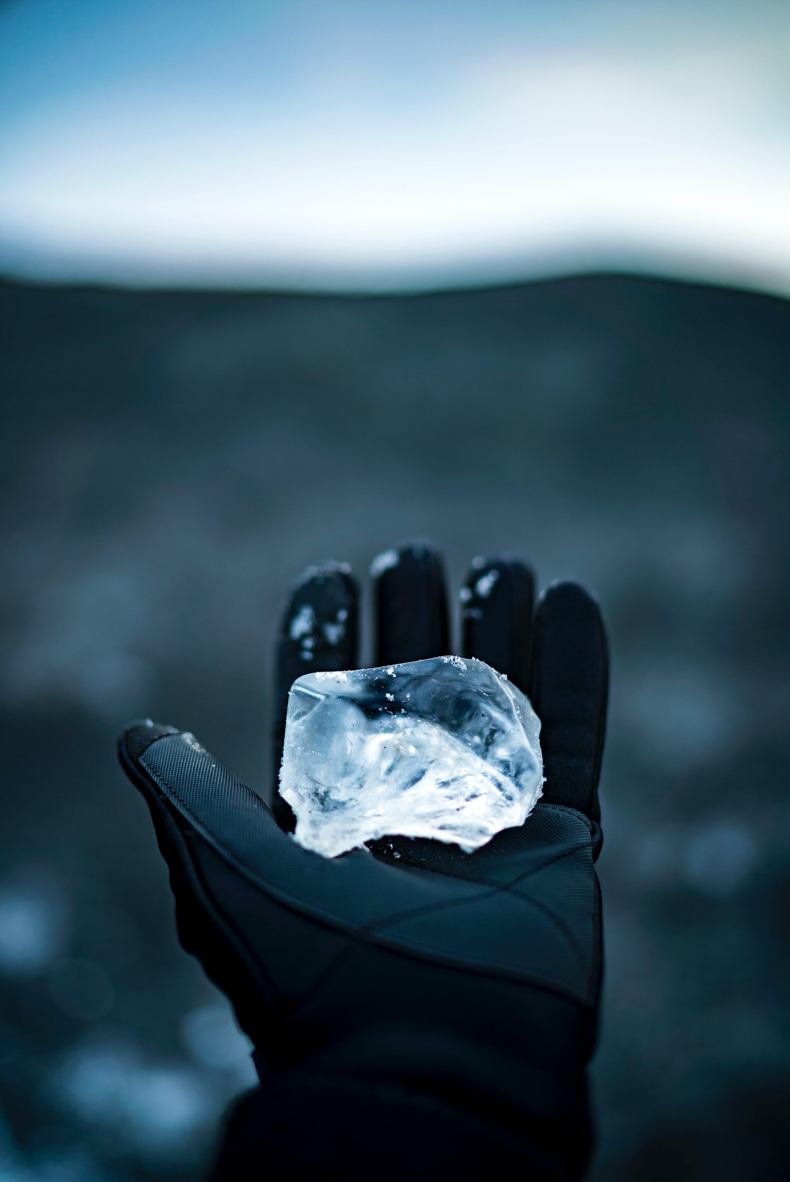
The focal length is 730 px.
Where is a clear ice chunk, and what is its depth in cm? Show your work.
Position in the image: (408, 754)
Opposite edges: (283, 764), (538, 745)
Apparent size = sqrt((538 - 283)**2 + (764 - 745)**2) = 256 px
Physical size ~ 8.0 cm
Distance = focal length * physical size / apparent size = 730 * 8.0 / 256 = 22.8 cm
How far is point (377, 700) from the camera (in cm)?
23.5
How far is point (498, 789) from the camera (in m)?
0.227
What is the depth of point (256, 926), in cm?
19.3
